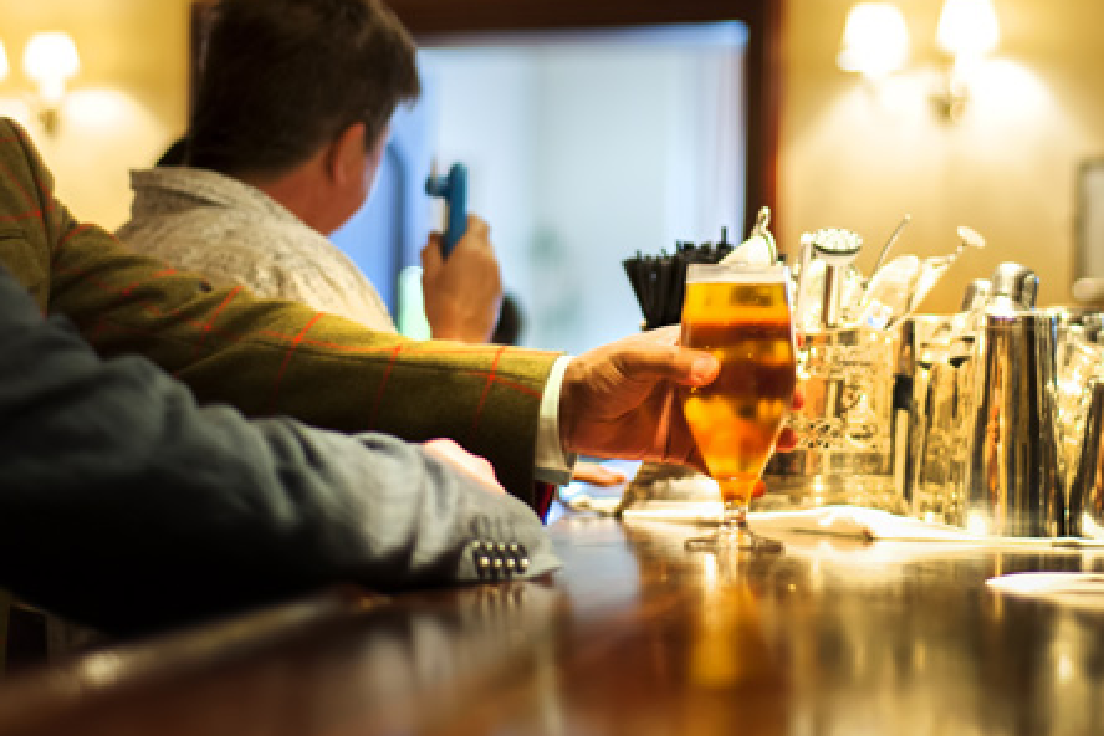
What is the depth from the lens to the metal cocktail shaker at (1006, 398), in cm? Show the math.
Edges: (1013, 262), (1013, 536)
Real span across the view ≈ 23.9 cm
Span in the image = 536 − 262 = 274 px
Focal length ≈ 2120 px
Distance from the camera = focal length × real span / span in the image = 2120 × 23.9 / 274 = 184.9 cm
